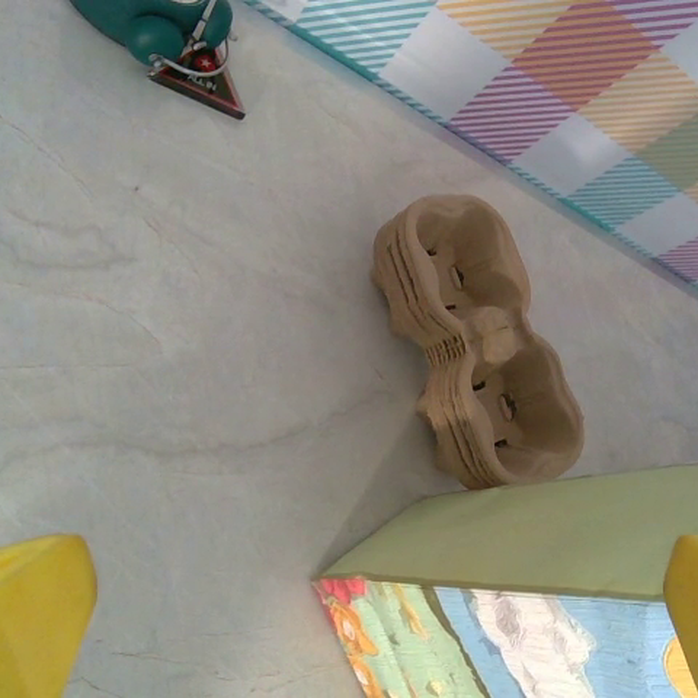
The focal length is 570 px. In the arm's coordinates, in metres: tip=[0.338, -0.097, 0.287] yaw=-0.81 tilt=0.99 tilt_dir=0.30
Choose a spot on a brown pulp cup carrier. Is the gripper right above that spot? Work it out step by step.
Brown pulp cup carrier: pixel (473, 327)
Spot straight below the gripper: (91, 578)
Gap right in the picture ≈ 0.200 m
Gap up in the picture ≈ 0.160 m
Picture right, in the arm's axes = (cos(yaw), sin(yaw)) = (cos(-0.81), sin(-0.81)) = (0.689, -0.724)
Picture up, in the arm's axes = (-sin(yaw), cos(yaw)) = (0.724, 0.689)
Move = gap right × picture right + gap up × picture up = 0.200 × (0.689, -0.724) + 0.160 × (0.724, 0.689) = (0.254, -0.035) m
Goal = tip + move = (0.338, -0.097) + (0.254, -0.035) = (0.592, -0.132) m
Length of the move = √(0.254² + (-0.035)²) = 0.256 m
Lined up (within 0.02 m)? 0.256 ≥ 0.02, so no
